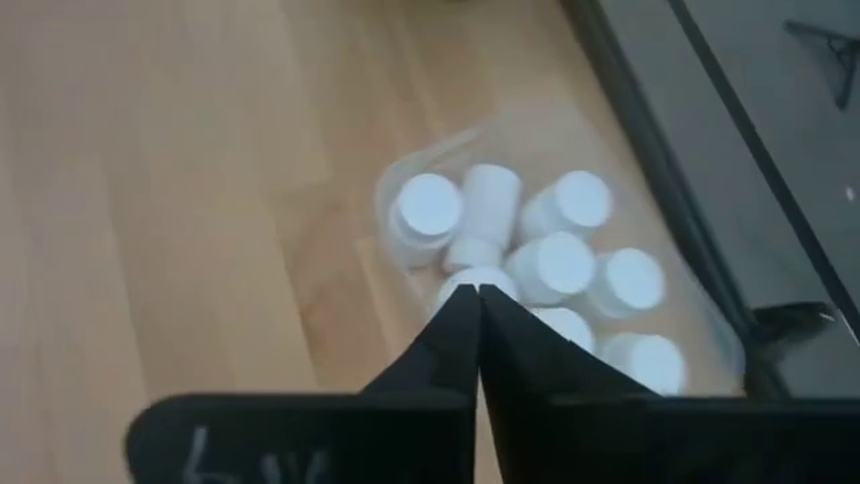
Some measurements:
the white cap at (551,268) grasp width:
1.8 inches
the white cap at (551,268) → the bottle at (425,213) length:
3.0 inches
